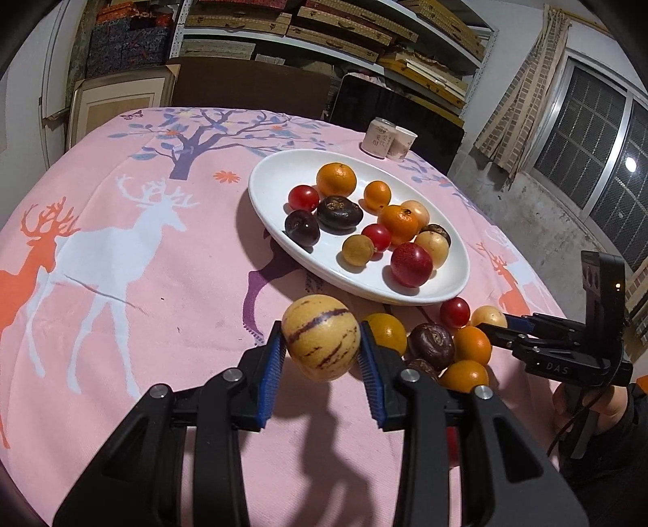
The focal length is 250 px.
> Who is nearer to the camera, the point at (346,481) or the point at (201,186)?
The point at (346,481)
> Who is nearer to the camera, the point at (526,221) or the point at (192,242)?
The point at (192,242)
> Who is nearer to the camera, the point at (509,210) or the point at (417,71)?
The point at (417,71)
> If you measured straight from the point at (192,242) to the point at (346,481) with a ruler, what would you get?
20.1 cm
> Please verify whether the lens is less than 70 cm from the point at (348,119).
No
